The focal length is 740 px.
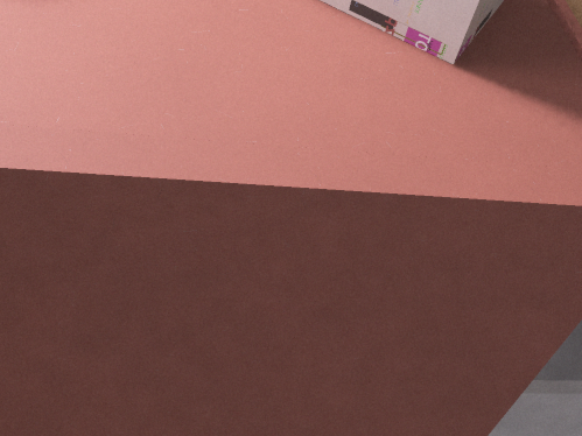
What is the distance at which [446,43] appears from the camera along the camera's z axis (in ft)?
0.91

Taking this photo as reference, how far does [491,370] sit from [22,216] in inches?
8.03

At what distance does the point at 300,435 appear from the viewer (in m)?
0.35

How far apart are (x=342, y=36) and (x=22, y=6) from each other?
0.12 metres

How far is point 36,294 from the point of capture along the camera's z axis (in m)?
0.25

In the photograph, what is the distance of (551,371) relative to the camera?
52.9cm

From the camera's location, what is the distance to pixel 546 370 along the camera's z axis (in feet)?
1.74

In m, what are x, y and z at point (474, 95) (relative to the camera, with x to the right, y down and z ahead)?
(0.068, -0.046, 0.272)

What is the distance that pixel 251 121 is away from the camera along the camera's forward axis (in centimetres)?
24.0

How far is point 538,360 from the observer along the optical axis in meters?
0.32

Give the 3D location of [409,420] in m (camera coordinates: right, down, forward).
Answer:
(0.056, 0.095, 0.349)

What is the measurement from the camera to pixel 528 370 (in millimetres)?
322

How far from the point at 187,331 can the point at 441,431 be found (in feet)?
0.51

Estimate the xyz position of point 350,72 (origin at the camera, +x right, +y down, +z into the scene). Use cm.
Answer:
(2.2, -5.3, 26.7)

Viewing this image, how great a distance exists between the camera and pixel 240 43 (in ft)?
0.88
